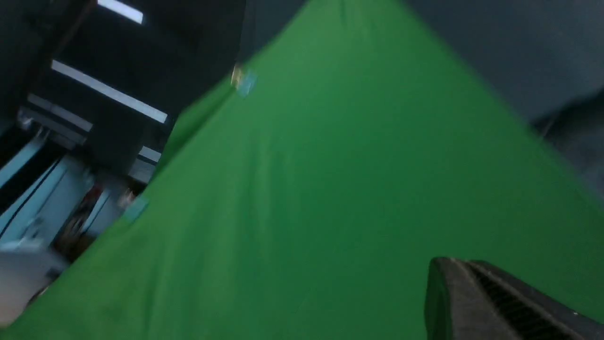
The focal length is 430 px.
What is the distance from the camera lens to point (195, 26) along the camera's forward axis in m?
0.82

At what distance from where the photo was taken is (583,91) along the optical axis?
0.83 metres

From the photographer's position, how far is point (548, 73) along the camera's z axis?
2.710 feet

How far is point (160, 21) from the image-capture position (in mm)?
819

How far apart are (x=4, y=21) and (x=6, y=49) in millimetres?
57

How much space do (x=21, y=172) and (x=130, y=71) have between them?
37.7cm

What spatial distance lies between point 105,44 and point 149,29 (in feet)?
0.34

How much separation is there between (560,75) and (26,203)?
1.19 metres

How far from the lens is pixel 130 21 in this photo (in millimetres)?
824

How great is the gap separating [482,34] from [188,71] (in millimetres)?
579

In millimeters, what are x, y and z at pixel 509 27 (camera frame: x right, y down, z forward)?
(378, -271, 787)

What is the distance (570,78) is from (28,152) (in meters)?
1.17

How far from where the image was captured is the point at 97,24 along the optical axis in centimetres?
83.1

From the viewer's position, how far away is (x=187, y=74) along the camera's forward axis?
2.907 ft

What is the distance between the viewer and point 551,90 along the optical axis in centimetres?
84.5

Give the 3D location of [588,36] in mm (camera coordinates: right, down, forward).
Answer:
(513, -250, 768)

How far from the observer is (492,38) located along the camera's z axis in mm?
805

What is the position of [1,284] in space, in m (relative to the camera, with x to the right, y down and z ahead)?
(-0.500, 0.182, 0.706)
